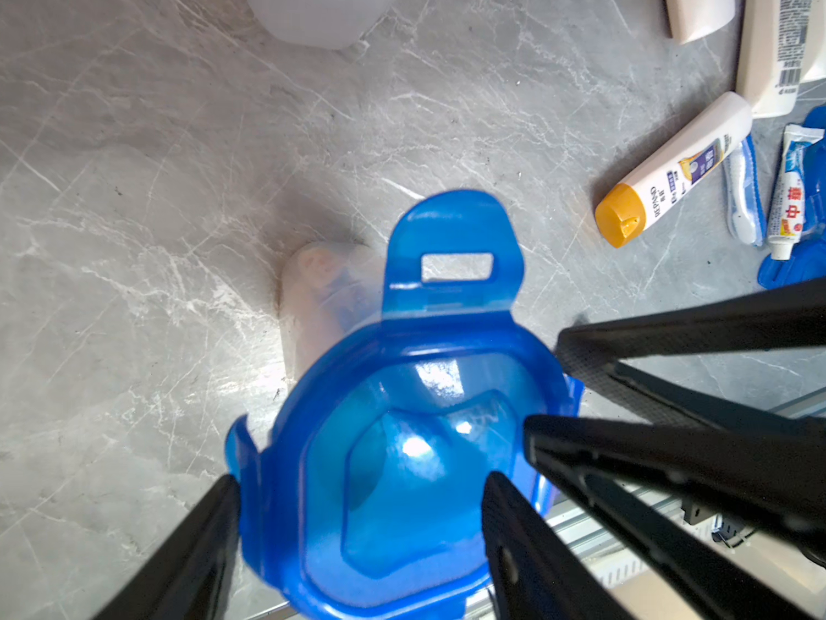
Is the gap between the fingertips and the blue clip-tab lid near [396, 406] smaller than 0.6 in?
no

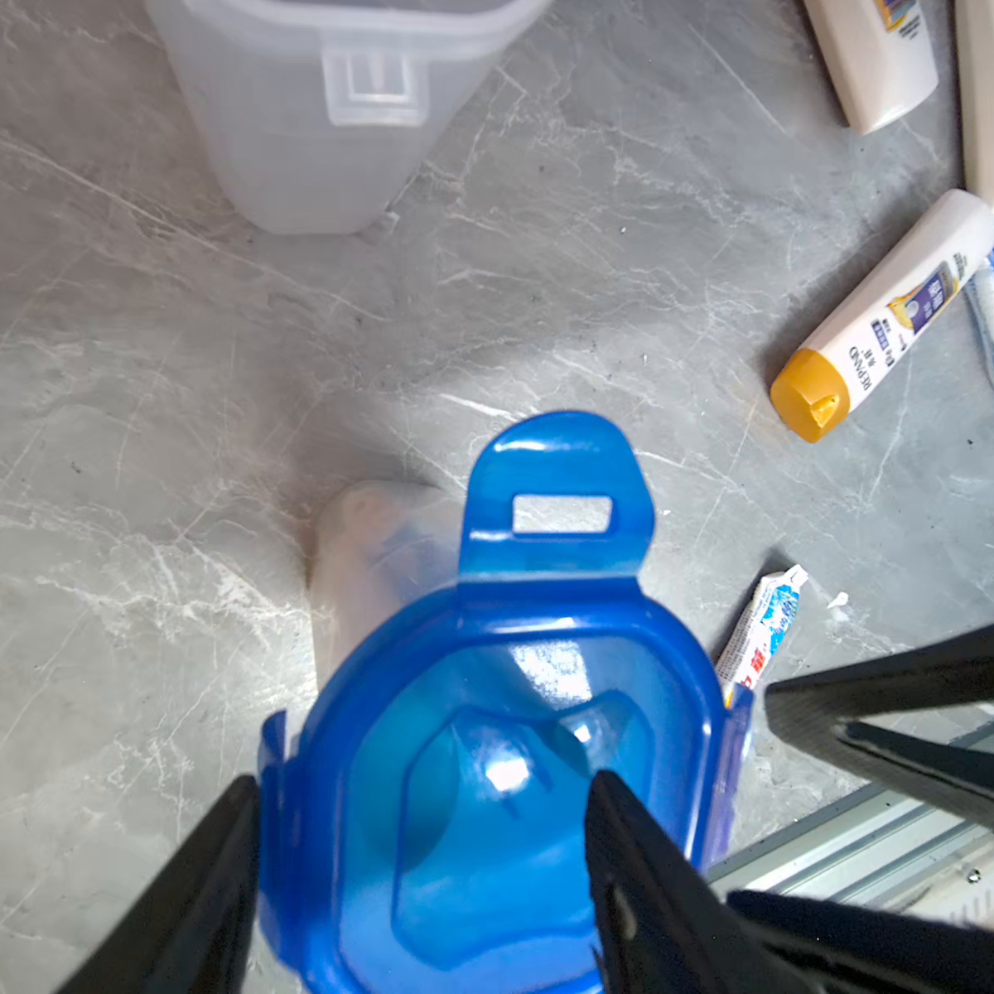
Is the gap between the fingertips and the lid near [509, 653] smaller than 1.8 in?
yes

